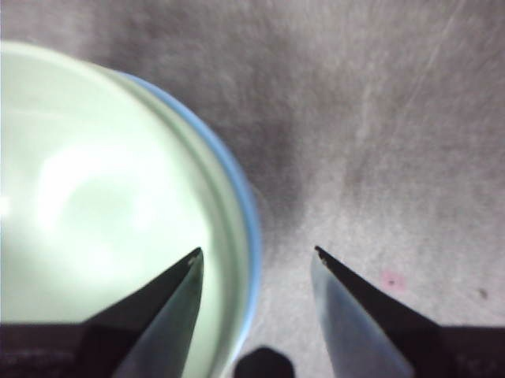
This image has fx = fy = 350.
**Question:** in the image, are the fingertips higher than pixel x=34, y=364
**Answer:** yes

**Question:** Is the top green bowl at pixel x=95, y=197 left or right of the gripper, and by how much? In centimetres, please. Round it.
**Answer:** left by 8 cm

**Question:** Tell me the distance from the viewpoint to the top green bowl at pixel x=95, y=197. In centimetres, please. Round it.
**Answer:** roughly 17 cm

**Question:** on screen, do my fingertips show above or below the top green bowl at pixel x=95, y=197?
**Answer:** below

